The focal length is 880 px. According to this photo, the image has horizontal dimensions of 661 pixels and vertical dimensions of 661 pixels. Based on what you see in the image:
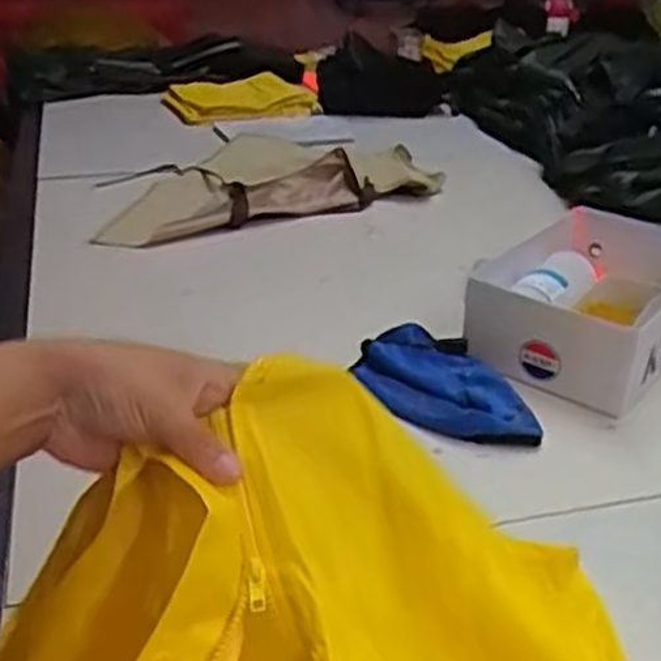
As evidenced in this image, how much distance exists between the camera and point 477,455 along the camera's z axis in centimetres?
99.7

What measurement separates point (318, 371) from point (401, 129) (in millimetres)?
1932

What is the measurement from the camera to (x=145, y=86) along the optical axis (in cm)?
222.0

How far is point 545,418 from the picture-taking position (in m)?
1.078

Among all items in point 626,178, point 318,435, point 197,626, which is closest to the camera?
point 197,626

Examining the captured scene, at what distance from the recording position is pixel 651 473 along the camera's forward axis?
38.84 inches

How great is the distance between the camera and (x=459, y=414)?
1.050 meters

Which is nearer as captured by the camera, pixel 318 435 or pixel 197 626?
pixel 197 626

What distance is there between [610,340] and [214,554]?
82.2cm

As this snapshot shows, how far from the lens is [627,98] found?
1.971m

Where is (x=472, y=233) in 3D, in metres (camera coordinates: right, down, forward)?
(0.272, -0.187, 1.690)

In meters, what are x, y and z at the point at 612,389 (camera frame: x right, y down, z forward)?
(0.353, 0.075, 1.095)

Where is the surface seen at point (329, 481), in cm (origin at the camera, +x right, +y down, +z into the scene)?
(0.0, 7.6, 44.0)

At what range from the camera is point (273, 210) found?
166.0 centimetres

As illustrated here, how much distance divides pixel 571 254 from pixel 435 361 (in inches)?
12.95

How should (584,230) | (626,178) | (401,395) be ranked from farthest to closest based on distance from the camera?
(626,178), (584,230), (401,395)

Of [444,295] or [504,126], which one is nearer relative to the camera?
[444,295]

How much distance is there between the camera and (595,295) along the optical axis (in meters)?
1.283

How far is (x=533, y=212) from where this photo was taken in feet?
5.669

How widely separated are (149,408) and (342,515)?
109 mm

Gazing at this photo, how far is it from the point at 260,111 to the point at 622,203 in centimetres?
100.9

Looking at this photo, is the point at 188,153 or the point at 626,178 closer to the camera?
the point at 626,178
